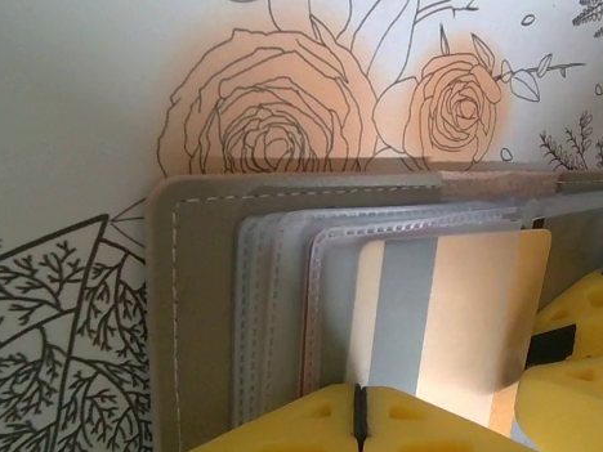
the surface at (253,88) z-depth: 0.08 meters
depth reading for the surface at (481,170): 0.11 meters
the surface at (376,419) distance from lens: 0.08 meters
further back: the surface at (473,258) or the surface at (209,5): the surface at (473,258)
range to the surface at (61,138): 0.07 meters
